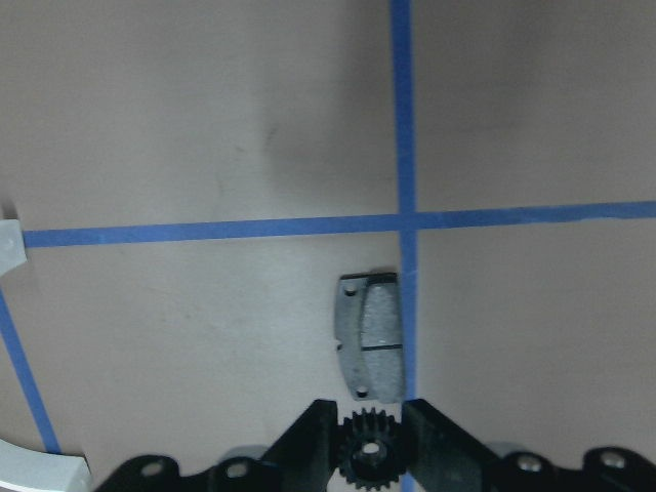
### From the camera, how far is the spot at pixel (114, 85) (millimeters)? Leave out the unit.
234

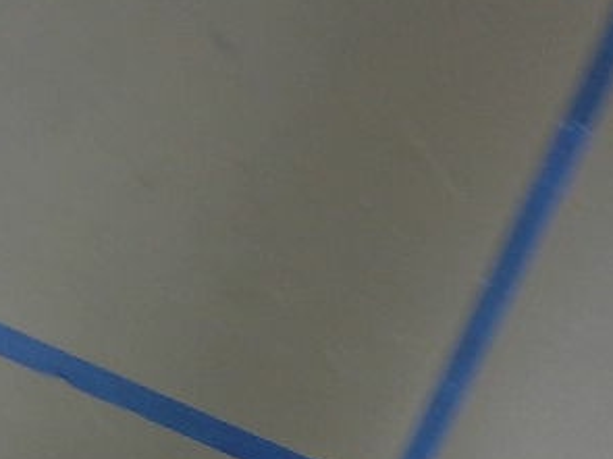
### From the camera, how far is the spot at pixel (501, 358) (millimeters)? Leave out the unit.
319

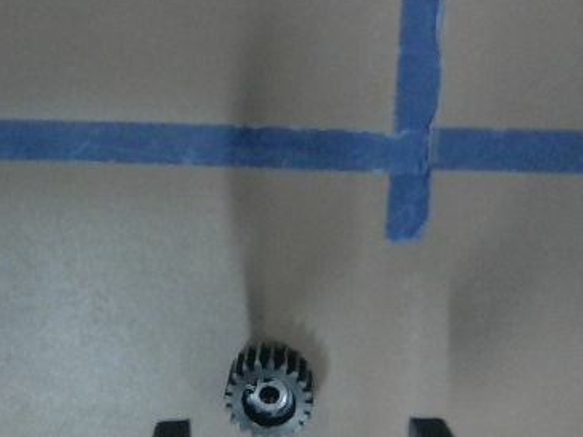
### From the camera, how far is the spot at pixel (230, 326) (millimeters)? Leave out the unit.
187

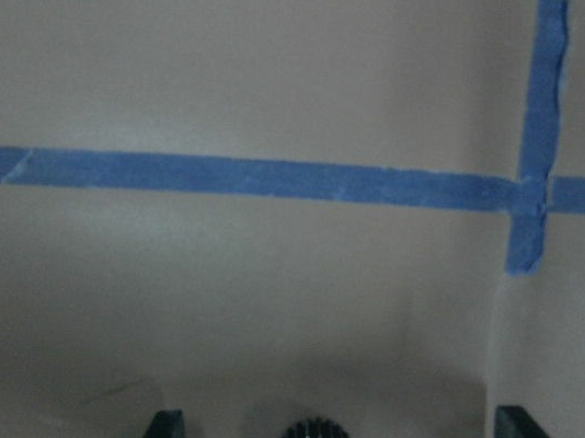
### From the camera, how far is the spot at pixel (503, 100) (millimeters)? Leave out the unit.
136

